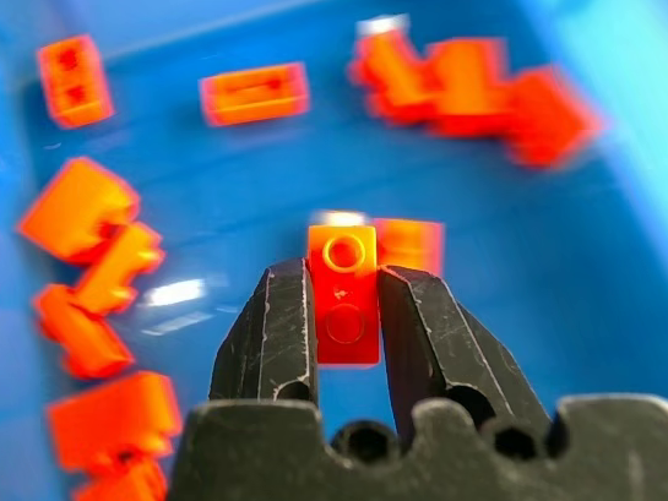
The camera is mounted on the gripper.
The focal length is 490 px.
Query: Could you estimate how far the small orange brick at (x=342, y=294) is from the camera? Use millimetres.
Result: 114 mm
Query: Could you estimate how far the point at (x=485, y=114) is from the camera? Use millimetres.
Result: 177 mm
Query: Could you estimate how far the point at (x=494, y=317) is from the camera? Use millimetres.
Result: 173 mm
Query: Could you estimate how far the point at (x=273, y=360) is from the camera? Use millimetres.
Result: 70 mm
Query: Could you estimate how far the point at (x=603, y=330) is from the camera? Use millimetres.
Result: 170 mm
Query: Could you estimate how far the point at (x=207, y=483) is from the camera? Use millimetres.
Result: 51 mm
